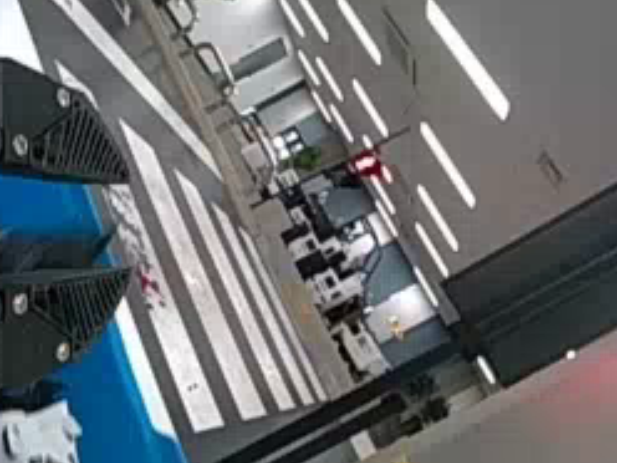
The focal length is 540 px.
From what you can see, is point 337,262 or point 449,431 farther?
point 337,262

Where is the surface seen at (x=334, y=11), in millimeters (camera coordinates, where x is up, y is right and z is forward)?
(2987, 351, 7260)

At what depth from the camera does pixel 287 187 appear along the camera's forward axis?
7.89 m

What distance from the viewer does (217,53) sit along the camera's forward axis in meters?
7.89

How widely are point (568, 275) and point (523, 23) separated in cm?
274.6

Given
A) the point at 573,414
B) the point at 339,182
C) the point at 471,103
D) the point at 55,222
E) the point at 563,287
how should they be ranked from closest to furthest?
the point at 55,222
the point at 563,287
the point at 573,414
the point at 471,103
the point at 339,182

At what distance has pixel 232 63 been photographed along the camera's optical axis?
313.63 inches

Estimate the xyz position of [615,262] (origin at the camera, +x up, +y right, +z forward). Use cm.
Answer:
(-8.2, 80.7, 142.7)

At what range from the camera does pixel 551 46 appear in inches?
135.46

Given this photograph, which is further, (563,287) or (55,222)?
(563,287)

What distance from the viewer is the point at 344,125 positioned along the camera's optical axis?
789.9 cm

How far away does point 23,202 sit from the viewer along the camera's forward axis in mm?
315

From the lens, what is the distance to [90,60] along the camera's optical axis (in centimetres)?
392.6

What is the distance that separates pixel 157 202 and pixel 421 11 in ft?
10.57

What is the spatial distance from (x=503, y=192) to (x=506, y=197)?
5.7 centimetres

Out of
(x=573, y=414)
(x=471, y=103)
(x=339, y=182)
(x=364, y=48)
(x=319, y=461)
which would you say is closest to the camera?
(x=573, y=414)

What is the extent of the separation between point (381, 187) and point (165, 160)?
186.37 inches

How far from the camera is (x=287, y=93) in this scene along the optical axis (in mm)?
7963

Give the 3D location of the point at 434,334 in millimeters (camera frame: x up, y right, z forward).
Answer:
(-1734, 2105, 9139)

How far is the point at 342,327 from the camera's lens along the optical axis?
9.36 m

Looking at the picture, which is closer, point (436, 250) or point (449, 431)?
point (449, 431)

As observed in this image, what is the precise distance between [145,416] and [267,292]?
19.319 ft

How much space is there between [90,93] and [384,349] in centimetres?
693.4
